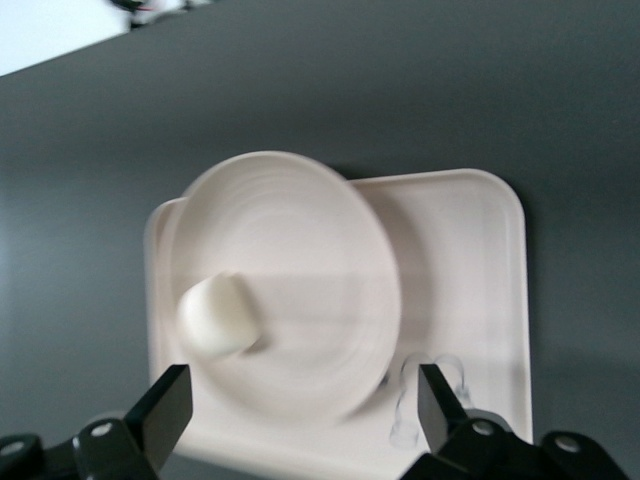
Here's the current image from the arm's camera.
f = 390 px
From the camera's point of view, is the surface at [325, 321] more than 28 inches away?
no

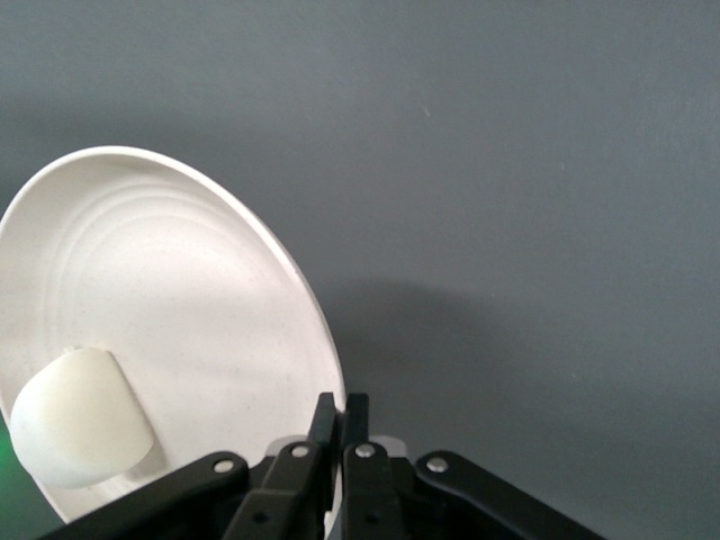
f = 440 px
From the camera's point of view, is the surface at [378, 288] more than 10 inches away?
yes

